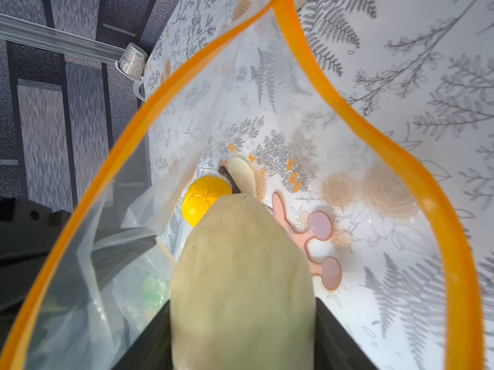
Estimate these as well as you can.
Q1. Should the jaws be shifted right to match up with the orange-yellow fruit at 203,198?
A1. no

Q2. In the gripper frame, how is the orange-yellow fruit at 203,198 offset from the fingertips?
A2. left: 0.045 meters; down: 0.032 meters; forward: 0.155 meters

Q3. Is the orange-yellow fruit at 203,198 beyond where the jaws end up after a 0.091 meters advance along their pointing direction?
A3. yes

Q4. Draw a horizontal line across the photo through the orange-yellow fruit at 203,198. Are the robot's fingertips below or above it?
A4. below

